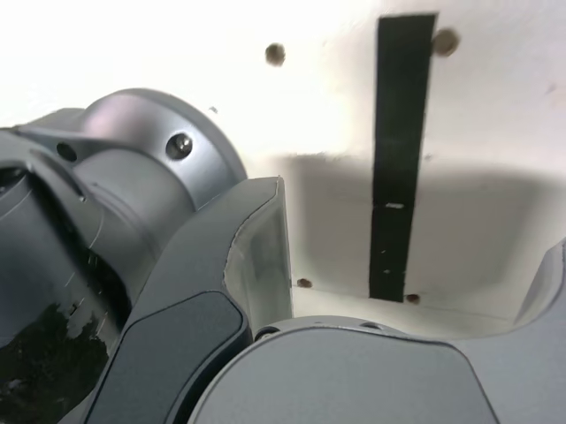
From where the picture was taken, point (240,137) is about 17 cm away.
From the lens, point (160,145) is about 16 cm away.
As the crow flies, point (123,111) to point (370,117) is 11 cm.
